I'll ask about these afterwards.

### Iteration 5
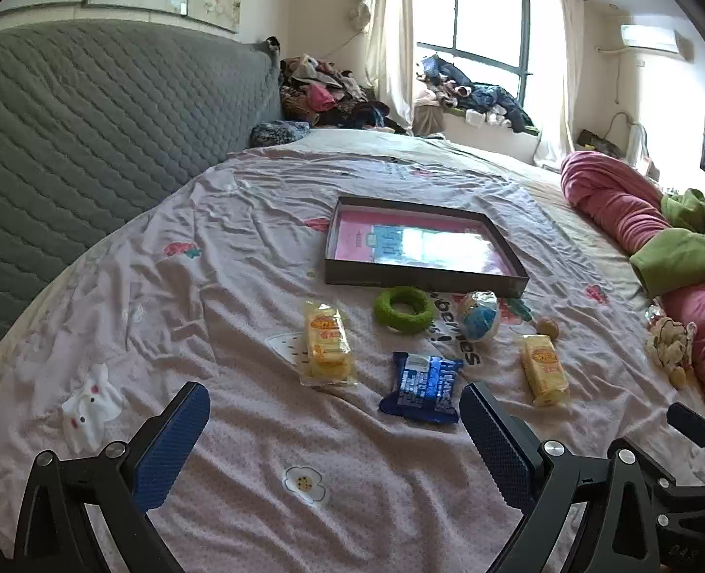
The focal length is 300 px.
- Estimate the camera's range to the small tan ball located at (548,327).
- 13 in

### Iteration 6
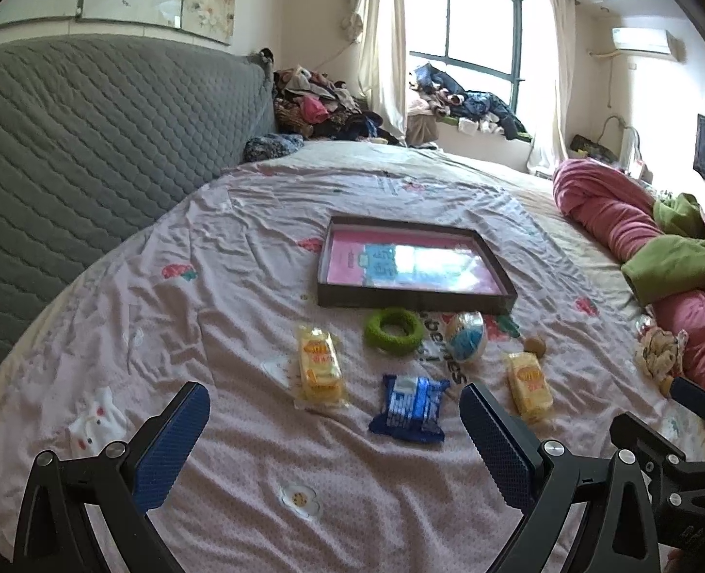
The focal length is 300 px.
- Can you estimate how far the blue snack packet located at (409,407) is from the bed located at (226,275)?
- 13 in
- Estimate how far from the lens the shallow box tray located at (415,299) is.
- 16 in

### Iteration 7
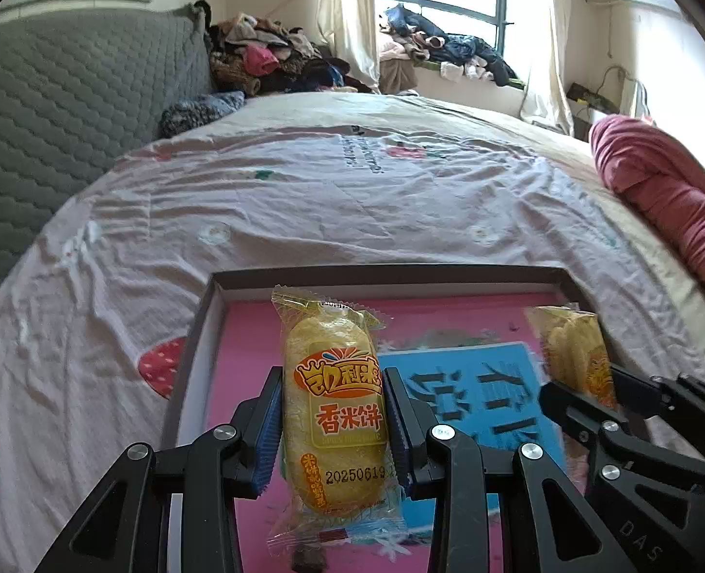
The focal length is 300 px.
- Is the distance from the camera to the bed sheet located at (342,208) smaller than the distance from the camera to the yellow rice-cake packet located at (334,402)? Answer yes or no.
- no
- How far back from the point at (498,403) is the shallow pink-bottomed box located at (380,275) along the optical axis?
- 2 in
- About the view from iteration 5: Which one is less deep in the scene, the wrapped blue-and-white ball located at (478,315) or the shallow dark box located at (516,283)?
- the wrapped blue-and-white ball

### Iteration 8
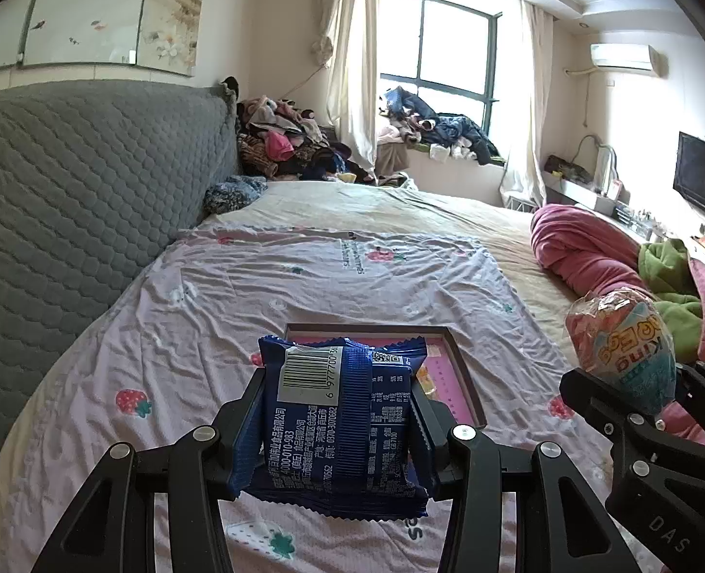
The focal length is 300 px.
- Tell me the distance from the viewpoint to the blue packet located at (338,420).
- 4 in

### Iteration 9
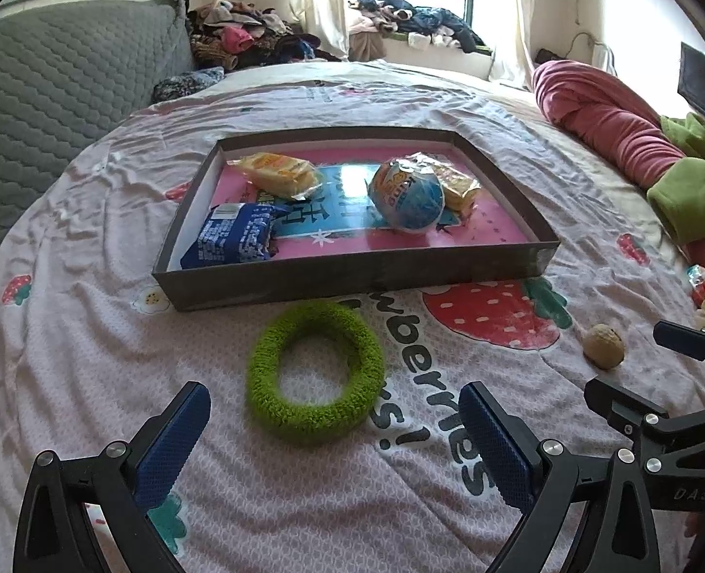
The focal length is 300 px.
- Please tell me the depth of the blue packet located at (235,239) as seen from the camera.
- 7 in
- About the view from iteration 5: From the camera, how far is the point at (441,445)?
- 8 in
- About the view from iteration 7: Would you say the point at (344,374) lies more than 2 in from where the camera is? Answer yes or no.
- yes
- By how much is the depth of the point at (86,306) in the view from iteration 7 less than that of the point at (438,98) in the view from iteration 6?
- 86 in
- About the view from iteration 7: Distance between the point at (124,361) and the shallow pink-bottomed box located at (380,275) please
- 8 in
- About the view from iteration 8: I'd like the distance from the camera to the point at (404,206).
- 52 in
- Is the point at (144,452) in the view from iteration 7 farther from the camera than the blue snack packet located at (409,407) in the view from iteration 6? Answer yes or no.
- no
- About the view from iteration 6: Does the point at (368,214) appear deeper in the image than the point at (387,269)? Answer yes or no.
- yes
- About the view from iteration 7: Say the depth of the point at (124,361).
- 7 in
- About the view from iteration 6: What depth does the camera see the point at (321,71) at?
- 84 in
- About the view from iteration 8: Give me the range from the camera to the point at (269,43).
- 75 in
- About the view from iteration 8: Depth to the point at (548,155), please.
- 97 in
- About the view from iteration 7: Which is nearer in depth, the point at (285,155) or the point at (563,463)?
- the point at (563,463)
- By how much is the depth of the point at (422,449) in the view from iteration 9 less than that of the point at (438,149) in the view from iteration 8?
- 95 in
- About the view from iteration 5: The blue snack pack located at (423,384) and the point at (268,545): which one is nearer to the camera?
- the point at (268,545)
